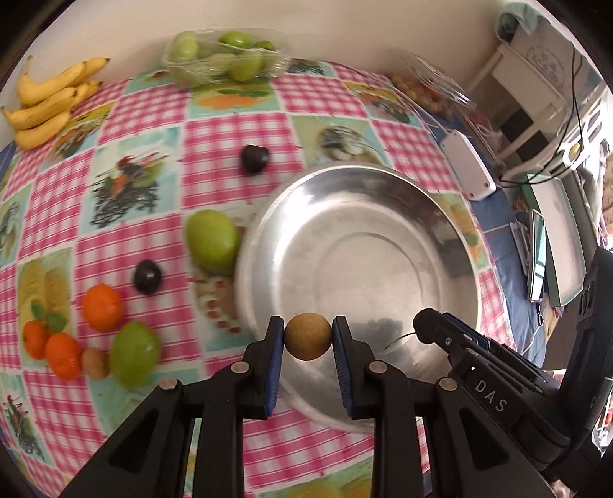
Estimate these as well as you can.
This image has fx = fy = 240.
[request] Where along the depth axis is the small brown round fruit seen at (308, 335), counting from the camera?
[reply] Close to 0.106 metres.
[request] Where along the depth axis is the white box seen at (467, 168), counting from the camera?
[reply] Close to 0.282 metres.
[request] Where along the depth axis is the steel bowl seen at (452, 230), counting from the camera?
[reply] Close to 0.216 metres.
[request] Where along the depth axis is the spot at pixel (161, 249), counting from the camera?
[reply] Close to 0.169 metres.
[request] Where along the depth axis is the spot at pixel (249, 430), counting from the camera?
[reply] Close to 0.143 metres.
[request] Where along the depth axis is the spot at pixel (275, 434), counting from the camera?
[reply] Close to 0.146 metres.
